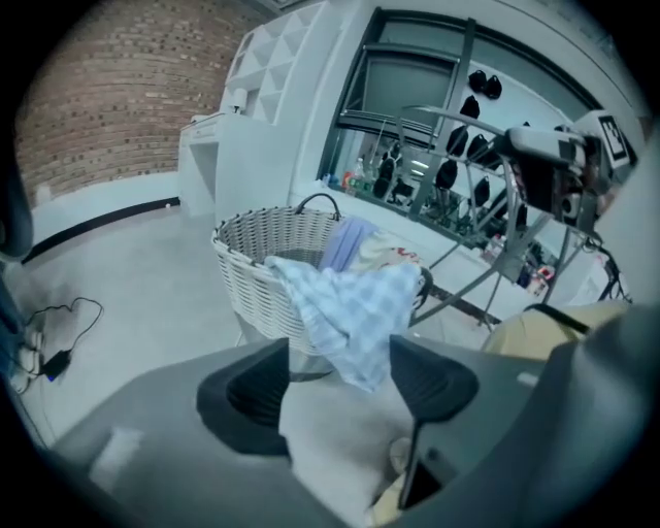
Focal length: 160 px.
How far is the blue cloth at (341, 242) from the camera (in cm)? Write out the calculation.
Real size ≈ 9.5 cm
Edge pixels: (331, 234), (355, 253)
Size in pixels = √((355 - 331)² + (253 - 234)²) = 31 px
Distance from the camera = focal length · real size / size in pixels = 160 · 9.5 / 31 = 49.0 cm
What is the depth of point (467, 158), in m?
0.85
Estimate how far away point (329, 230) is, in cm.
47.6
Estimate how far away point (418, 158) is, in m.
1.07
